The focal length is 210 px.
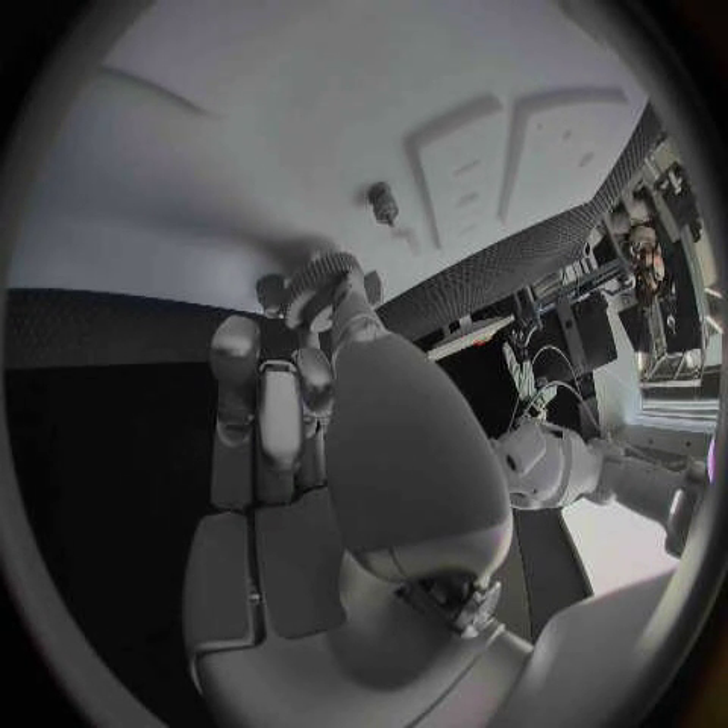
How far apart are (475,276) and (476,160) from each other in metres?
0.24

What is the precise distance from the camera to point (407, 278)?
22.1 cm

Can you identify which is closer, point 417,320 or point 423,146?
point 423,146

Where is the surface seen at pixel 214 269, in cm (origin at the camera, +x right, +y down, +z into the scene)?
(-9.1, -4.8, 10.4)

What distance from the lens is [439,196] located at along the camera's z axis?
10.9cm

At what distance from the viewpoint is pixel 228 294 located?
13.3 centimetres

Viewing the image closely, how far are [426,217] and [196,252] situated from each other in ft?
0.51

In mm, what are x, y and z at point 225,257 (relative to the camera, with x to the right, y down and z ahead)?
(-81, -51, 101)

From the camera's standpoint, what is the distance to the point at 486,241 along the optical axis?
186 millimetres

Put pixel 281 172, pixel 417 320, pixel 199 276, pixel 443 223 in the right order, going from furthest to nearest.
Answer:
pixel 417 320
pixel 443 223
pixel 199 276
pixel 281 172

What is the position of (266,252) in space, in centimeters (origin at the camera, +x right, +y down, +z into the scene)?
(-5.9, -5.6, 11.4)

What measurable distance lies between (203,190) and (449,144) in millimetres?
118

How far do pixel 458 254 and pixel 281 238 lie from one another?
0.611ft

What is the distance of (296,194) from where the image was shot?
87 millimetres

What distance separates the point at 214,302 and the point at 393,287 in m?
0.19

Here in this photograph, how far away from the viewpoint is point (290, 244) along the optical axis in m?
0.12

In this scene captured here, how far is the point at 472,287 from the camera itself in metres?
0.34

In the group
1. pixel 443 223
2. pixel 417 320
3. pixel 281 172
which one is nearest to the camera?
pixel 281 172

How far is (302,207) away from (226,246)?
1.88 inches

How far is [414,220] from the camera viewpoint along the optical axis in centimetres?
13.4

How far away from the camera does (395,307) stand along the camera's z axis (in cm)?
31.2

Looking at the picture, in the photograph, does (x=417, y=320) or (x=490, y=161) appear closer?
(x=490, y=161)

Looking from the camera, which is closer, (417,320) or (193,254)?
(193,254)
